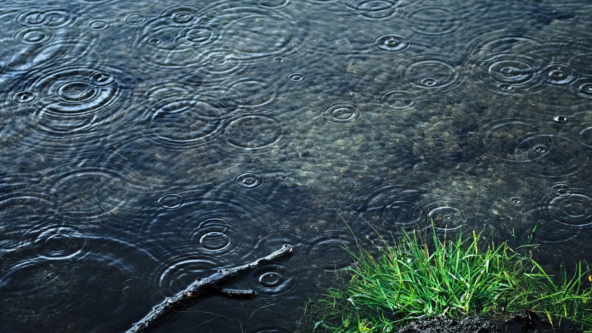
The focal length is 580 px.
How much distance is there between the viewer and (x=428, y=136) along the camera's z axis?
3527mm

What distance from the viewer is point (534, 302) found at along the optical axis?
254cm

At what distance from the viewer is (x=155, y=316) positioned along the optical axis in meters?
2.63

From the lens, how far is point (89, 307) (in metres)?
2.72

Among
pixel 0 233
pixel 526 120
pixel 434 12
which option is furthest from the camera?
pixel 434 12

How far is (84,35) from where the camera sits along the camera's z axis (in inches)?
175

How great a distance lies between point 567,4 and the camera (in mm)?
4684

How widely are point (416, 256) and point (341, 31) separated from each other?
7.44 feet

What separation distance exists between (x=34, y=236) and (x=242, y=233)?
3.58ft

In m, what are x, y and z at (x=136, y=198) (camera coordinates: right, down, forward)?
(-0.89, 0.18, 3.23)

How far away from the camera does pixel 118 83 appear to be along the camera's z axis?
3.99m

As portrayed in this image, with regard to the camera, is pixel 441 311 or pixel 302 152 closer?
pixel 441 311

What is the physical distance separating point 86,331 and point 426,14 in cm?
337

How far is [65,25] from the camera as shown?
15.0 ft

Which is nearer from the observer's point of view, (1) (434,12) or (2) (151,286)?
(2) (151,286)

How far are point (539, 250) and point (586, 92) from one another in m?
1.47

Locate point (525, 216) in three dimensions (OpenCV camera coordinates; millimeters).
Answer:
(1195, 259, 3037)

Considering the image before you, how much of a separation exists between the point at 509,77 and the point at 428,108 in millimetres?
697

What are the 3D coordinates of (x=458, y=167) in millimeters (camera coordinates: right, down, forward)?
(928, 7, 3324)

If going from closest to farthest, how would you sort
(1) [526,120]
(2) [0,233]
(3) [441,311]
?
(3) [441,311], (2) [0,233], (1) [526,120]

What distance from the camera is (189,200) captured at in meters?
3.20

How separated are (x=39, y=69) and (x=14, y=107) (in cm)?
42
